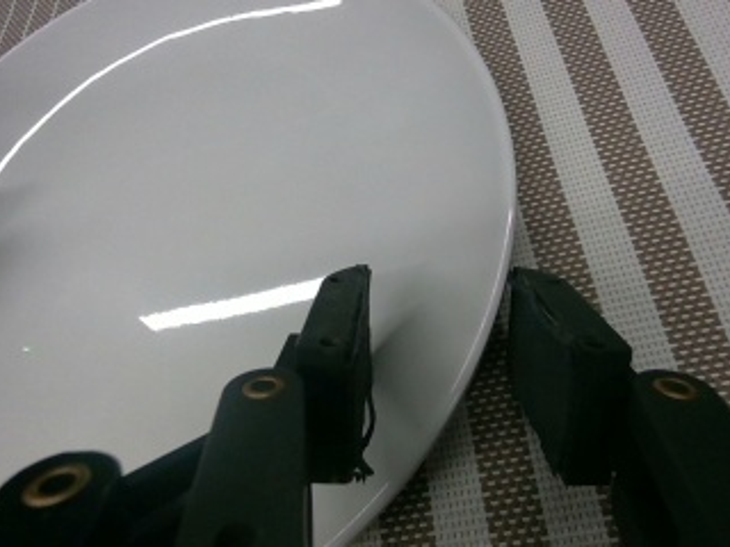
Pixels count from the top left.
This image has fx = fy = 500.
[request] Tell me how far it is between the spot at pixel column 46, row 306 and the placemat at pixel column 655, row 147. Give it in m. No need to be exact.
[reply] ~0.17 metres
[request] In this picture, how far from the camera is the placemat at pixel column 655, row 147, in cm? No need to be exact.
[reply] ~12 centimetres
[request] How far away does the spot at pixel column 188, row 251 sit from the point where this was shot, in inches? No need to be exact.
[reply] ~5 inches
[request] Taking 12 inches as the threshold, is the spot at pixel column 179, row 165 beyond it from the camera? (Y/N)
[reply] N
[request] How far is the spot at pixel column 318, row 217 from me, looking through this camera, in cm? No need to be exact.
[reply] ~12 centimetres
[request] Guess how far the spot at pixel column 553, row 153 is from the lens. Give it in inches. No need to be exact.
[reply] ~5 inches
